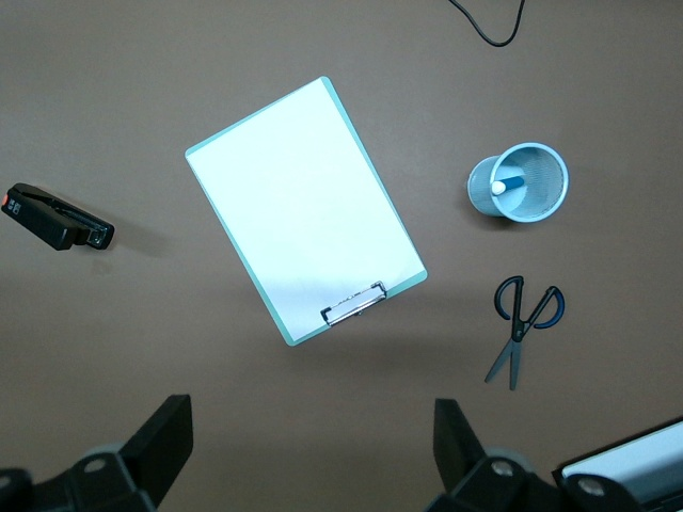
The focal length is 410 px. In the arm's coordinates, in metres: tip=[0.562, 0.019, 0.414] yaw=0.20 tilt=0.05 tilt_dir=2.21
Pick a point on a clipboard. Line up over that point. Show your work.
Clipboard: pixel (304, 210)
Going straight down, the gripper lands at: (340, 280)
Gap right in the picture: about -0.049 m
Gap up in the picture: about 0.098 m
Picture right, in the arm's axes = (cos(yaw), sin(yaw)) = (cos(0.20), sin(0.20)) = (0.980, 0.199)
Picture up, in the arm's axes = (-sin(yaw), cos(yaw)) = (-0.199, 0.980)
Move = gap right * picture right + gap up * picture up = -0.049 * (0.980, 0.199) + 0.098 * (-0.199, 0.980) = (-0.068, 0.086) m
Target = tip + move = (0.562, 0.019) + (-0.068, 0.086) = (0.494, 0.105) m
Distance to move = sqrt((-0.068)^2 + 0.086^2) = 0.110 m
Lined up before moving (within 0.02 m)? 0.110 >= 0.02, so no
